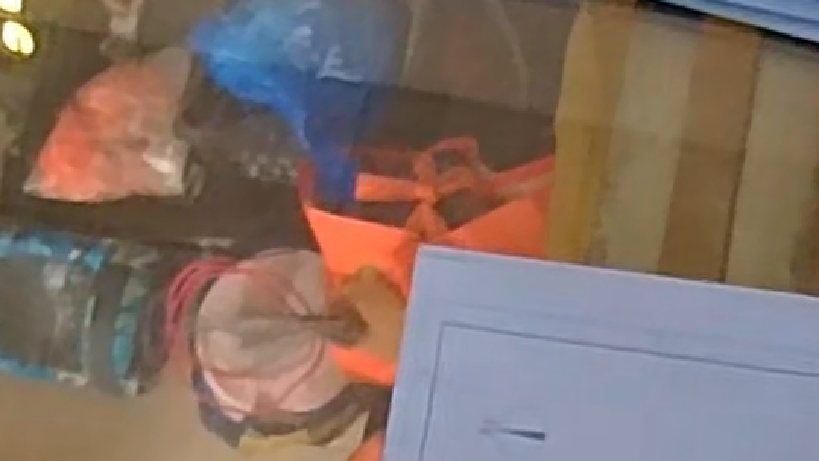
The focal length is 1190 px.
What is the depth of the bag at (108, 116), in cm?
143.3
